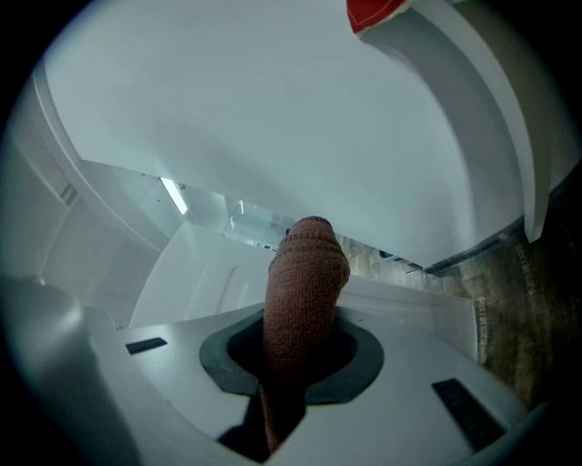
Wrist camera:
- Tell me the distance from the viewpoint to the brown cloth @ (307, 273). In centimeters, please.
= 6.9
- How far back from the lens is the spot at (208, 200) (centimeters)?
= 316.1
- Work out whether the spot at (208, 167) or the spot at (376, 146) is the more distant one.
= spot at (208, 167)
